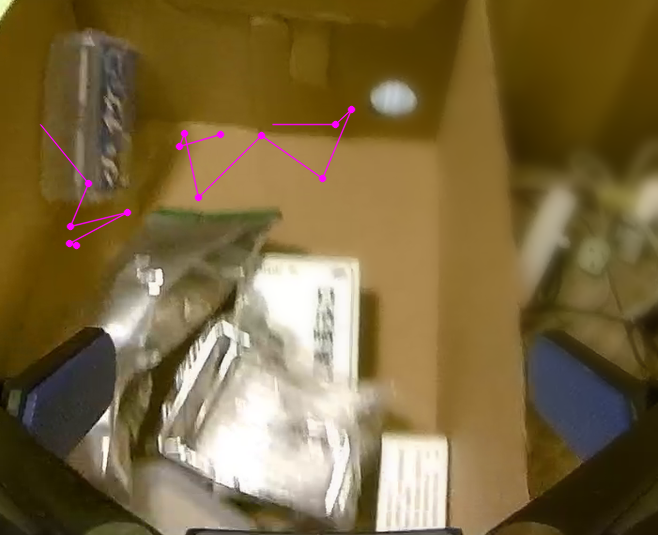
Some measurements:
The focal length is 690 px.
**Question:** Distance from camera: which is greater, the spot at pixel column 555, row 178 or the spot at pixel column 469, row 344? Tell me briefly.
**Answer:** The spot at pixel column 555, row 178 is the farther one.

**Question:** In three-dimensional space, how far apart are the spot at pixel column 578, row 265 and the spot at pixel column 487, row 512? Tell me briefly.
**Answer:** It's about 58.3 centimeters.

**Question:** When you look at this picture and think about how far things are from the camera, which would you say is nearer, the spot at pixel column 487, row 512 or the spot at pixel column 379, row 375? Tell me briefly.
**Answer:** The spot at pixel column 487, row 512 is closer.

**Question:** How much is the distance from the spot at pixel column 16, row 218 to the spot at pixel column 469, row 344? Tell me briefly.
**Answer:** About 21.2 centimeters apart.

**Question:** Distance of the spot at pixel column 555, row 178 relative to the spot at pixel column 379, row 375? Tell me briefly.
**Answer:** Roughly 54.0 centimeters.

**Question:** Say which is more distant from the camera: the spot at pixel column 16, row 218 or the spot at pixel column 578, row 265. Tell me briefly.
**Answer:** That's the spot at pixel column 578, row 265.

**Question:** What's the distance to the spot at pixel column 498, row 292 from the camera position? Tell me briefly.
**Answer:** Its depth is about 23.1 centimeters.

